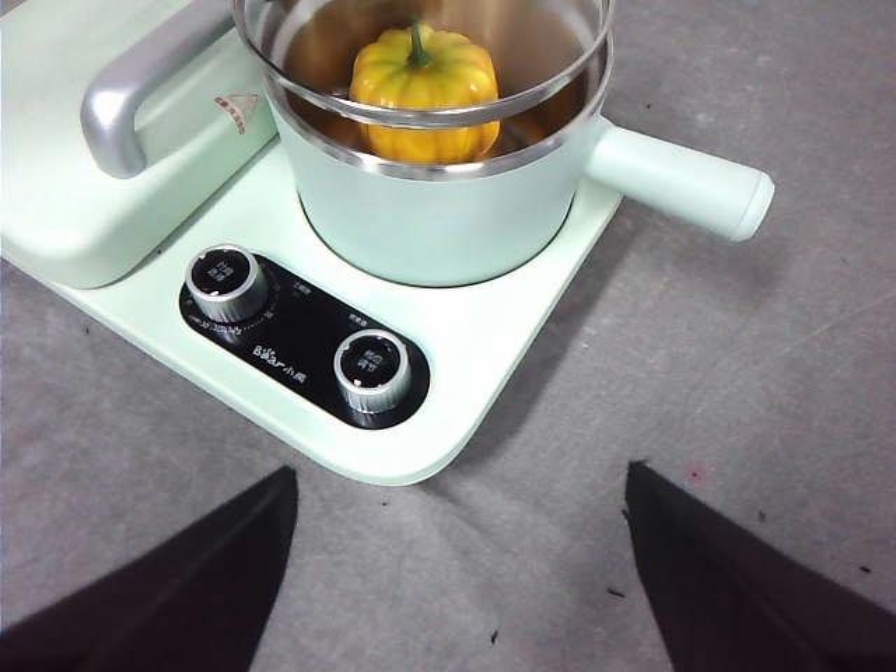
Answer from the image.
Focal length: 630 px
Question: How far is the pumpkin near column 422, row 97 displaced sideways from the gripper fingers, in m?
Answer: 0.019 metres left

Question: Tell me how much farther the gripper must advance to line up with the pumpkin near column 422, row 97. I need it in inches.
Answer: 9.1 inches

